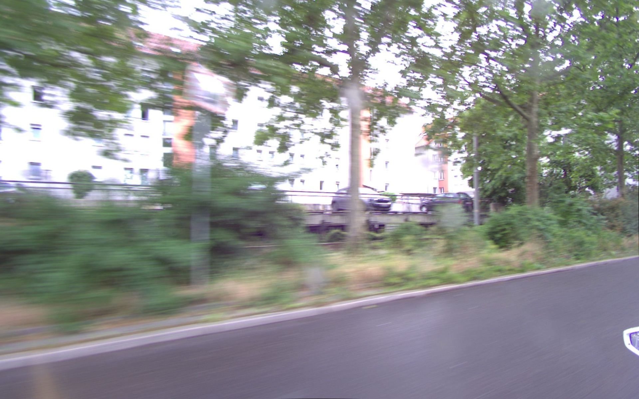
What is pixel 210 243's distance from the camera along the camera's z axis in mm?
5174

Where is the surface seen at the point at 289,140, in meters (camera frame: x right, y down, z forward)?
(-0.98, -1.82, 10.04)

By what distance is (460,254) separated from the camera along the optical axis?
7.74 meters

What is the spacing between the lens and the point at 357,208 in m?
7.10

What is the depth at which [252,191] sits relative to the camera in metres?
5.40

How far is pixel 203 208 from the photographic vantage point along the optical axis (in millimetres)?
4934

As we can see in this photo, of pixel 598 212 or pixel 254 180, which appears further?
pixel 598 212

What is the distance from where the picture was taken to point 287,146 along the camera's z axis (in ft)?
33.2

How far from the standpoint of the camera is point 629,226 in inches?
546

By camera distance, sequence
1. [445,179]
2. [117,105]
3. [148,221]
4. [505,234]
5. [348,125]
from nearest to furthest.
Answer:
[148,221] < [348,125] < [117,105] < [505,234] < [445,179]

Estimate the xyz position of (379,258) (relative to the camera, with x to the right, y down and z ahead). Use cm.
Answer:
(119, 114, 679)

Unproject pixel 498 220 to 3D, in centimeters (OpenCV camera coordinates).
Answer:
(524, 54, 974)

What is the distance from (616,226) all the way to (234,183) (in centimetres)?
1519

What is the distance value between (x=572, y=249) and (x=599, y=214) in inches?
180

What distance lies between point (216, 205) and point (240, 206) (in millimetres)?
368

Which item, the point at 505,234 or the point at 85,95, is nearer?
the point at 85,95

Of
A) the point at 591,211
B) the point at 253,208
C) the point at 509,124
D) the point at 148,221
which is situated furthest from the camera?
the point at 591,211

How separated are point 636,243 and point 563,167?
51.8ft

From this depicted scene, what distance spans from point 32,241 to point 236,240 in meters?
2.68

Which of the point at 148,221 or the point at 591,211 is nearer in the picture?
the point at 148,221

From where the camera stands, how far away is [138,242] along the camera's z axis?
15.2 ft

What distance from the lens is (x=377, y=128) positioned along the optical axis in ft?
37.2

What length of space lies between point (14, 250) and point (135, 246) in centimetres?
162
